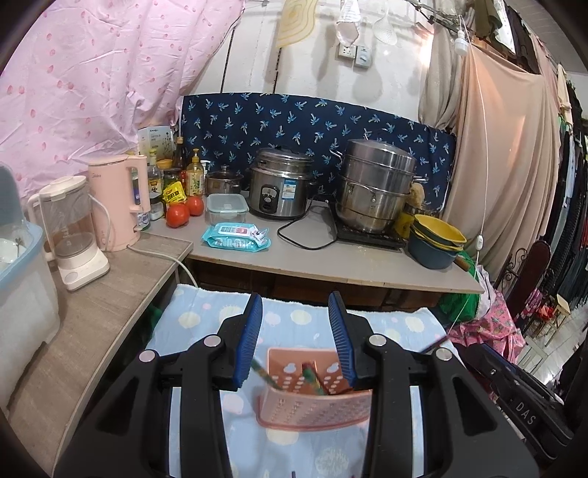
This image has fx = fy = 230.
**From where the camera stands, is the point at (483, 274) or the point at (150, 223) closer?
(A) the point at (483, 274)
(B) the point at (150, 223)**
B

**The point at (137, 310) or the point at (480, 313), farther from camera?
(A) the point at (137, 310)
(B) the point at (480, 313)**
B

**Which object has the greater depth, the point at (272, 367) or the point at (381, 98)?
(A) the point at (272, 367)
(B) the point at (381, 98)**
B

